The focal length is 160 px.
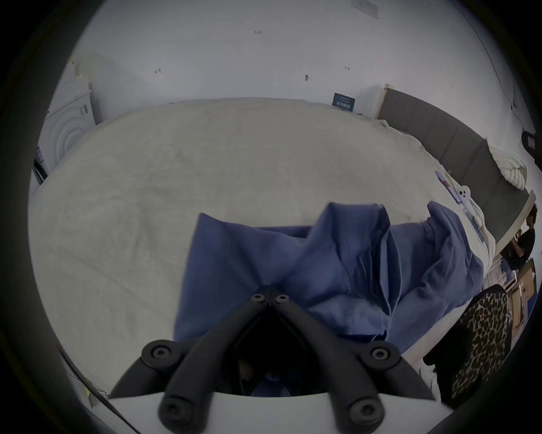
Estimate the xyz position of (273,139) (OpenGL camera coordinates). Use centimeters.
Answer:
(0.4, 16.0, -30.4)

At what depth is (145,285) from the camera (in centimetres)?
10.6

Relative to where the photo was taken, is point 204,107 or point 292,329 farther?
point 204,107

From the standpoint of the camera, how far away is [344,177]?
0.249m

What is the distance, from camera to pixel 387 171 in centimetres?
30.1

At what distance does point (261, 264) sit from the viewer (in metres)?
0.123

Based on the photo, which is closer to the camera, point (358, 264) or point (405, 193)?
point (358, 264)

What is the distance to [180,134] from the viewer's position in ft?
0.980

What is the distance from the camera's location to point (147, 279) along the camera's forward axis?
0.110 metres

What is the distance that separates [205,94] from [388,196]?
1121mm

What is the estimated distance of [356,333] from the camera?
9.1 cm

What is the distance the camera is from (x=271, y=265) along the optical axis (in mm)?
122

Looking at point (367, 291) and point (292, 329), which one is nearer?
point (292, 329)

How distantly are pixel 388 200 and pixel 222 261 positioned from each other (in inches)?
10.70

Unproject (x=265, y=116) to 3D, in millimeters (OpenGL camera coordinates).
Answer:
(-19, 307, -423)

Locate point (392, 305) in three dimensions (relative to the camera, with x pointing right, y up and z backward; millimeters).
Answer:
(120, -87, -113)

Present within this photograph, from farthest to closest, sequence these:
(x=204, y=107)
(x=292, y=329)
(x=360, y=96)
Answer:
(x=360, y=96), (x=204, y=107), (x=292, y=329)

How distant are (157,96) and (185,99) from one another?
228mm

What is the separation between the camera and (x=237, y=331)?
0.060 m

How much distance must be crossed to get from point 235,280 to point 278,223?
0.077 metres

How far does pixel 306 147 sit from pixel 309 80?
0.909 m

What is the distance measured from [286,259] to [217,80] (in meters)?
1.125

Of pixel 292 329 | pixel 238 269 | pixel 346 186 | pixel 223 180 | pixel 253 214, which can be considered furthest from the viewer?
pixel 346 186
